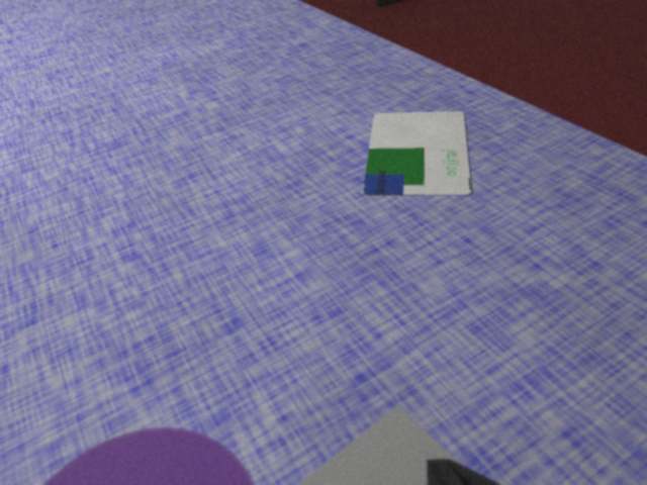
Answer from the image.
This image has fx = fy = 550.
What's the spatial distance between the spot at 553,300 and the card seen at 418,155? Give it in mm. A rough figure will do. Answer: 119
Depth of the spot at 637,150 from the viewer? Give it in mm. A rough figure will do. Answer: 1345
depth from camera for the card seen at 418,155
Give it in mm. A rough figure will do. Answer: 303
